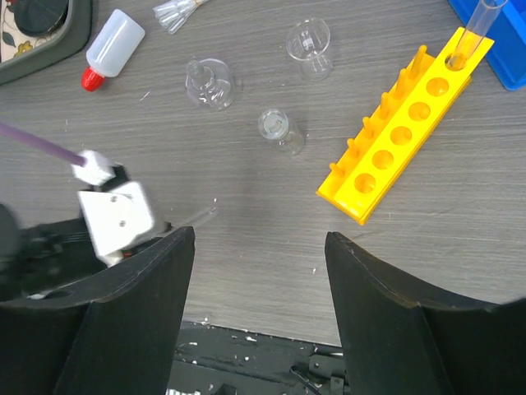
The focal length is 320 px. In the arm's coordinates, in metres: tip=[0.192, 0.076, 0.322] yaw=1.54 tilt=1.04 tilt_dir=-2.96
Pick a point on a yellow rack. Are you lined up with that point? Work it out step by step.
Yellow rack: at (403, 140)
Where the gripper would land if lowered vertically: (336, 238)
Gap right in the image ≈ 0.084 m
Gap up in the image ≈ 0.106 m
Image right, in the arm's axes = (cos(yaw), sin(yaw)) = (cos(1.54), sin(1.54)) = (0.031, 1.000)
Image up, in the arm's axes = (-sin(yaw), cos(yaw)) = (-1.000, 0.031)
Move = gap right × image right + gap up × image up = 0.084 × (0.031, 1.000) + 0.106 × (-1.000, 0.031) = (-0.103, 0.087) m
New position = tip + move = (0.192, 0.076) + (-0.103, 0.087) = (0.089, 0.163) m
Length of the move = √((-0.103)² + 0.087²) = 0.135 m
Lined up (within 0.02 m)? 0.135 ≥ 0.02, so no
